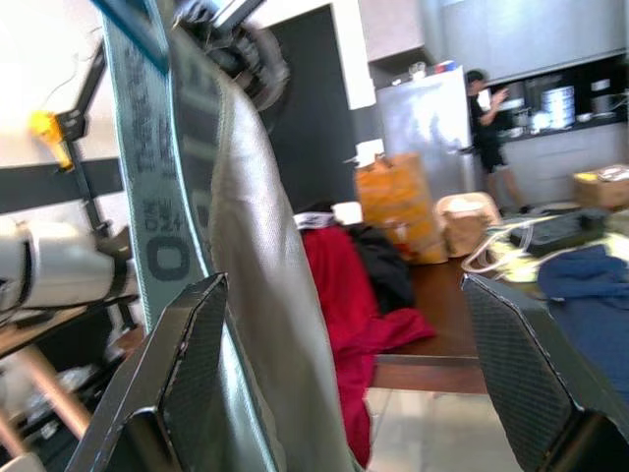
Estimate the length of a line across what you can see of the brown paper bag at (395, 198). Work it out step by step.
Physical size ≈ 26.4 cm
Opposite edges: (383, 156), (413, 263)
Size in pixels = √((413 − 383)² + (263 − 156)²) = 111 px
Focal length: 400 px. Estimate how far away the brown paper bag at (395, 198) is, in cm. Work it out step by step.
Depth = focal length × physical size / size in pixels = 400 × 26.4 / 111 = 95.1 cm
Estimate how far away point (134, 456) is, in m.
0.064
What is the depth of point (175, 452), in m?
0.067
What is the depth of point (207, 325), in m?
0.089
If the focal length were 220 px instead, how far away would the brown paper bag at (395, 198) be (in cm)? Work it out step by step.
Depth = focal length × physical size / size in pixels = 220 × 26.4 / 111 = 52.3 cm
